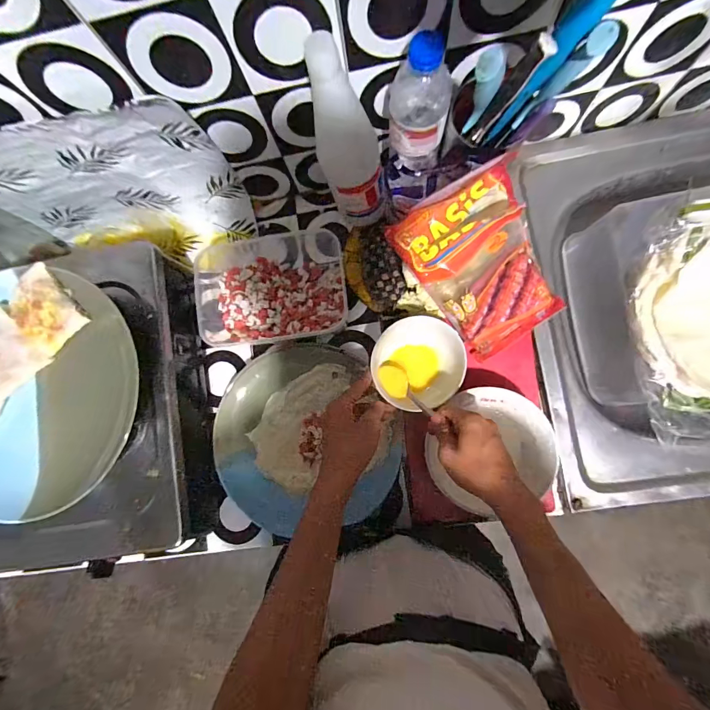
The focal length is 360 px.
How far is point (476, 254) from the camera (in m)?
0.42
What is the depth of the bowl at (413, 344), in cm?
48.2
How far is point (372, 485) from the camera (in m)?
0.49
